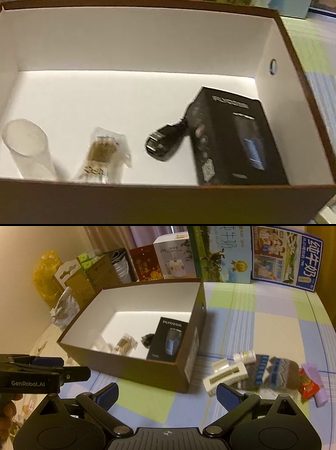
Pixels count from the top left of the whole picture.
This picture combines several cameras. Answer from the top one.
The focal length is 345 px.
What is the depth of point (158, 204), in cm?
24.5
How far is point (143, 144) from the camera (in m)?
0.385
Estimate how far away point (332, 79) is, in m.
0.492
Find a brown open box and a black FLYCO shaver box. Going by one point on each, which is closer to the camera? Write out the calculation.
Brown open box: pixel (120, 214), depth ≈ 25.7 cm
Black FLYCO shaver box: pixel (237, 144), depth ≈ 32.4 cm
Depths: 25.7 < 32.4
Closer: brown open box
